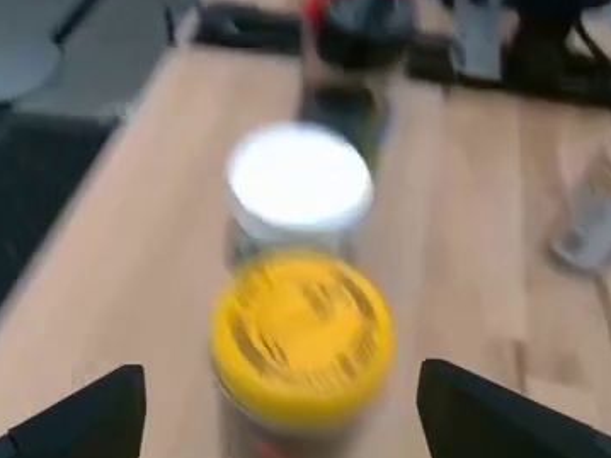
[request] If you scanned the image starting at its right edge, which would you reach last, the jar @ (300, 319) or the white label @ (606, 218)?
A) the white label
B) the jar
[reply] B) the jar
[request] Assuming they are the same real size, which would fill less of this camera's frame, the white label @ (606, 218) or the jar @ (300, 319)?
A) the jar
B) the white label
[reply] B) the white label
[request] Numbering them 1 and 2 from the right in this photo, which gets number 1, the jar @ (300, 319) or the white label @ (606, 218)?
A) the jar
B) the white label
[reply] B) the white label
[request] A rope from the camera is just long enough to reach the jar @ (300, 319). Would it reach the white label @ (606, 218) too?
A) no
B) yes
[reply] A) no
